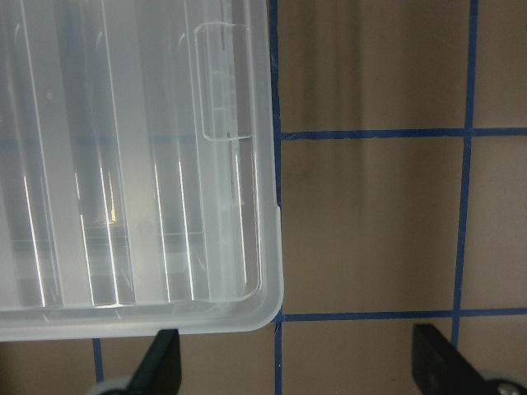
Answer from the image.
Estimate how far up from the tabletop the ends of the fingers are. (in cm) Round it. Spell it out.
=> Thirty-two centimetres.
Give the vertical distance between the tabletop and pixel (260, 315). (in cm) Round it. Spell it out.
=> Sixteen centimetres.
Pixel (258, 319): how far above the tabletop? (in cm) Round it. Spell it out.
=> Sixteen centimetres.
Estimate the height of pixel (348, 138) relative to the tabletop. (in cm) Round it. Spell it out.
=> Zero centimetres.
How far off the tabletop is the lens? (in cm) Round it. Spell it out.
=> Forty-seven centimetres.
